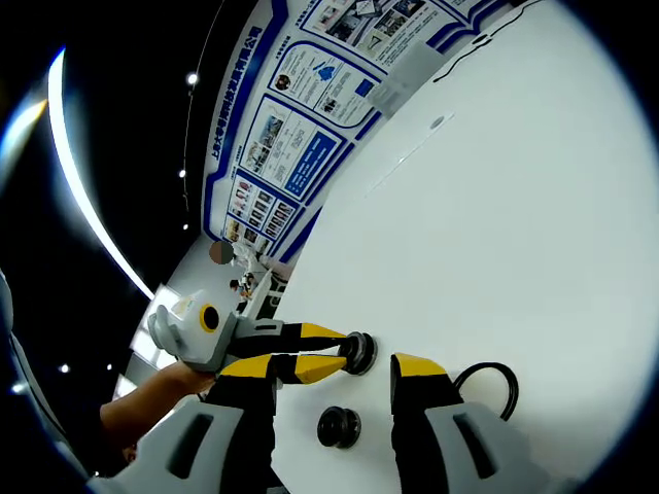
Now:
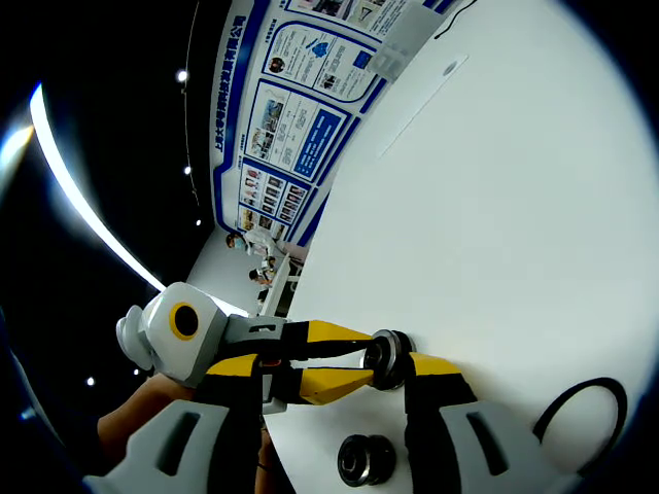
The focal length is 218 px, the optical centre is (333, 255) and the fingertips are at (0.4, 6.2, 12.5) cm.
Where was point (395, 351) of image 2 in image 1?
[361, 347]
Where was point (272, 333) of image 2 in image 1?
[274, 331]
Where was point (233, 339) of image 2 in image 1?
[242, 334]
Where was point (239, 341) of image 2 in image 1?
[248, 336]
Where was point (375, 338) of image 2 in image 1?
[349, 337]
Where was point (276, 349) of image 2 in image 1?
[277, 342]
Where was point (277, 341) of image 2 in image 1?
[278, 336]
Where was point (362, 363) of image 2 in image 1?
[337, 352]
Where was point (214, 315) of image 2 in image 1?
[228, 316]
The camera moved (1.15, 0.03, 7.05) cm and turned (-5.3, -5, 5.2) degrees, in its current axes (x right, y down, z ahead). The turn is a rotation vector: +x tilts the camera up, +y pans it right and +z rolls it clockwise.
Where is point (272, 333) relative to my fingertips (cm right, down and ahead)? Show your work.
Same point in image 1: (274, 331)
Lens distortion: small
Without the rotation = (274, 331) rotated by (5.3, 5, -5.2) degrees = (301, 312)
Shift in x = 301 - 272 = 29 px
Pixels from centre = 301 - 333 = -32 px
Depth = (focal length × move right - pixels from centre × move ahead) / shift = (218 × 1.15 - (-32) × 7.05) / 29 = (250.7 - (-225.6)) / 29 = 476.3 / 29 = 16.4 cm
Right of the camera ≈ -5.0 cm
Down from the camera ≈ 6.4 cm
From the fingertips = (right, down, depth) - fingertips = (-5.0, 6.4, 16.4) - (0.4, 6.2, 12.5) = (-5.4, 0.2, 3.9) cm
Would the fingertips close on that exact spot? no
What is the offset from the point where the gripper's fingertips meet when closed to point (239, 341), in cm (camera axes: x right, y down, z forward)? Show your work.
Same point in image 1: (248, 336)
Lens distortion: large, but it mostly cancels out here
Without the rotation = (248, 336) rotated by (5.3, 5, -5.2) degrees = (278, 318)
Shift in x = 278 - 239 = 39 px
Pixels from centre = 278 - 333 = -55 px
Depth = (focal length × move right - pixels from centre × move ahead) / shift = (218 × 1.15 - (-55) × 7.05) / 39 = (250.7 - (-387.75)) / 39 = 638.45 / 39 = 16.4 cm
Right of the camera ≈ -8.1 cm
Down from the camera ≈ 7.4 cm
From the fingertips = (right, down, depth) - fingertips = (-8.1, 7.4, 16.4) - (0.4, 6.2, 12.5) = (-8.5, 1.2, 3.9) cm
Would the fingertips close on that exact spot? no
